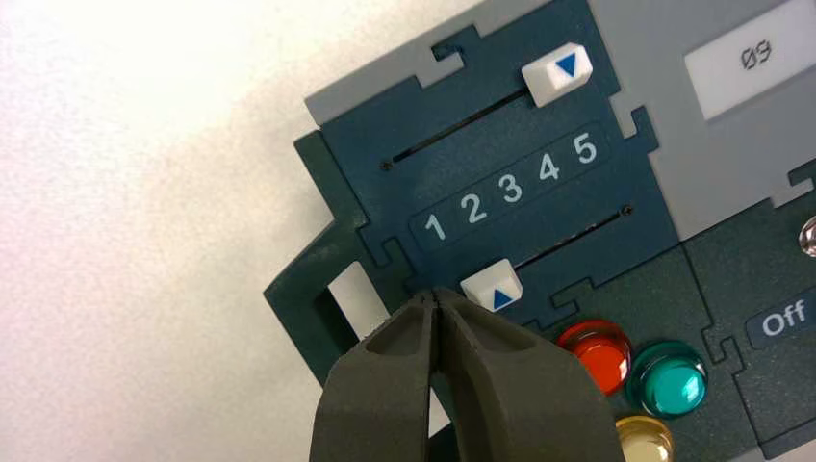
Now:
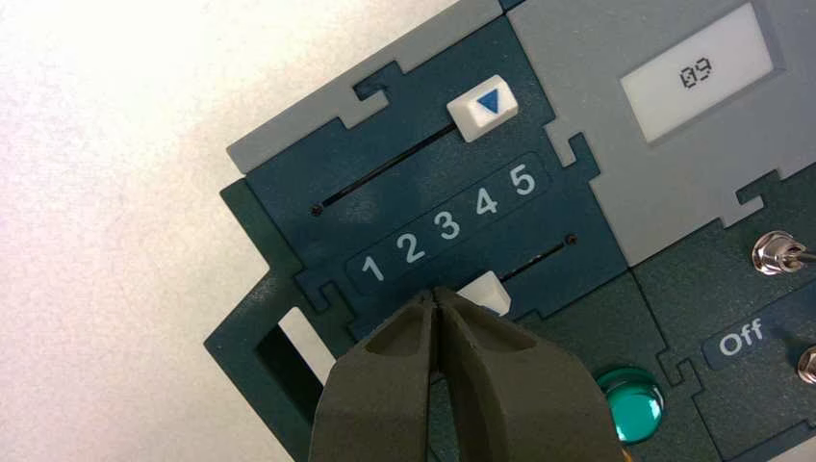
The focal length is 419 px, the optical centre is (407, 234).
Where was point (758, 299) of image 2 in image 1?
[803, 281]
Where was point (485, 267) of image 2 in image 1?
[542, 232]
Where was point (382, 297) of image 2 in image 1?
[441, 257]
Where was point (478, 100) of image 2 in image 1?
[557, 62]
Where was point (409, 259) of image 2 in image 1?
[471, 219]
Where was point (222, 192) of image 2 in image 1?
[294, 145]
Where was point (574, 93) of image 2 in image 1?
[640, 67]
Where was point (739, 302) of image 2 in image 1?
[784, 283]
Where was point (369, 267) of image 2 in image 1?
[432, 225]
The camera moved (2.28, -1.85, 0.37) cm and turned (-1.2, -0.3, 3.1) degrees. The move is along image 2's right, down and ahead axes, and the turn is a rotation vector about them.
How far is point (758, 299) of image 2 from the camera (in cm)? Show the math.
Match in image 1: (803, 281)
Lens distortion: small
Corrected for the turn = (803, 281) rotated by (1.2, 0.3, -3.1) degrees = (808, 251)
Parallax in x = 808 - 758 = 50 px
Pixels from centre = 808 - 407 = 401 px
Depth = (focal length · move right - pixels from centre · move ahead) / parallax = (419 · 2.28 - 401 · 0.37) / 50 = (955.32 - 148.37) / 50 = 806.95 / 50 = 16.1 cm
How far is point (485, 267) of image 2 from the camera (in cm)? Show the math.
Match in image 1: (542, 232)
Lens distortion: small
Corrected for the turn = (542, 232) rotated by (1.2, 0.3, -3.1) degrees = (544, 216)
Parallax in x = 544 - 485 = 59 px
Pixels from centre = 544 - 407 = 137 px
Depth = (focal length · move right - pixels from centre · move ahead) / parallax = (419 · 2.28 - 137 · 0.37) / 59 = (955.32 - 50.69) / 59 = 904.63 / 59 = 15.3 cm
